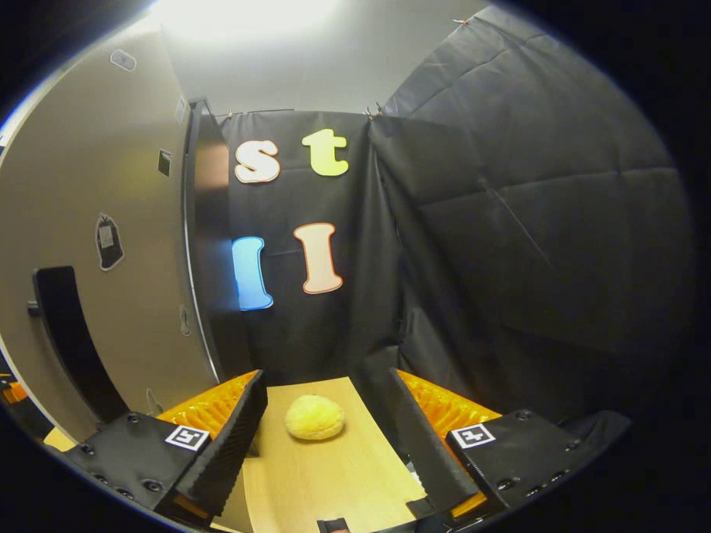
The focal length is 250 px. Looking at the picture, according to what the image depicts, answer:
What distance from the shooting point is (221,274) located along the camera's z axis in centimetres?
46.9

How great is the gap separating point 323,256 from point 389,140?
1.995ft

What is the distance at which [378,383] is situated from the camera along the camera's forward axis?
3.155 ft

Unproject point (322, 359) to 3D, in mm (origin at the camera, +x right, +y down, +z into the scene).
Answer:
(-135, 458, 981)

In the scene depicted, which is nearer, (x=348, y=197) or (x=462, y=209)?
(x=462, y=209)

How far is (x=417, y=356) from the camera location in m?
0.860

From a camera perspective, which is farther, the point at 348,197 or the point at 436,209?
the point at 348,197

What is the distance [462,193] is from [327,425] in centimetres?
78.4

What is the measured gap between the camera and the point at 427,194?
72.8 centimetres

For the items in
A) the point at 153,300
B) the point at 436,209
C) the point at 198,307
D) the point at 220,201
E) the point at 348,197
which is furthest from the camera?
the point at 348,197

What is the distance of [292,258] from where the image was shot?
90.2 centimetres

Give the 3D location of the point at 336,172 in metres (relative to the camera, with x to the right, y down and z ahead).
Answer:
(-0.072, -0.452, 0.966)

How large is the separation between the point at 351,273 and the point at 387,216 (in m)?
0.303

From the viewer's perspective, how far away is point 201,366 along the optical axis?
0.307 meters

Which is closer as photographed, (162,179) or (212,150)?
(162,179)

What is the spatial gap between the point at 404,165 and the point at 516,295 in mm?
620

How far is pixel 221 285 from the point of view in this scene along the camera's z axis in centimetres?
45.4

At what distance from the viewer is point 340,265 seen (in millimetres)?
979

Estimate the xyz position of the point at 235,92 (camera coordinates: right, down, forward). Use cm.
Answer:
(-54.1, -98.2, 80.1)

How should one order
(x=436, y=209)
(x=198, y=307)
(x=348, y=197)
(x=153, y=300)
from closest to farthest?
(x=153, y=300)
(x=198, y=307)
(x=436, y=209)
(x=348, y=197)

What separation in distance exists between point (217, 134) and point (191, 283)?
38.9 centimetres

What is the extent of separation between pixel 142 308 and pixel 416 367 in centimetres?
90.4

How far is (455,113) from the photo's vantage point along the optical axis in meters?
0.513
